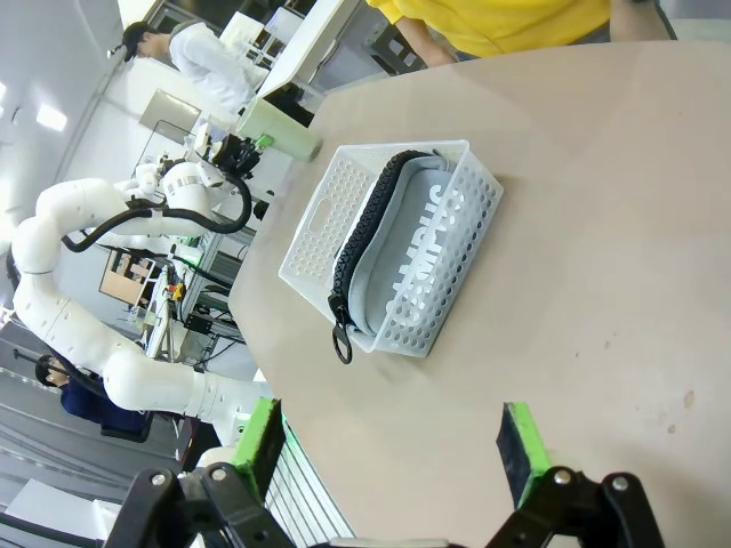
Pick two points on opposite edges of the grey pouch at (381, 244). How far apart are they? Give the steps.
True span ≈ 21.6 cm
Edge pixels: (334, 346), (424, 154)
Span in the image = √((424 − 334)² + (346 − 154)²) = 212 px
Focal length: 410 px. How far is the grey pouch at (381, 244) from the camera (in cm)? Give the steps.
Depth = focal length × true span ÷ span in the image = 410 × 21.6 ÷ 212 = 41.8 cm
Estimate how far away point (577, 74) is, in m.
0.364
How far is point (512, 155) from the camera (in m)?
0.407
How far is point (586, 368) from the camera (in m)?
0.272
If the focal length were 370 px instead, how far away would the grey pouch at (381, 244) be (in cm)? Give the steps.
Depth = focal length × true span ÷ span in the image = 370 × 21.6 ÷ 212 = 37.7 cm
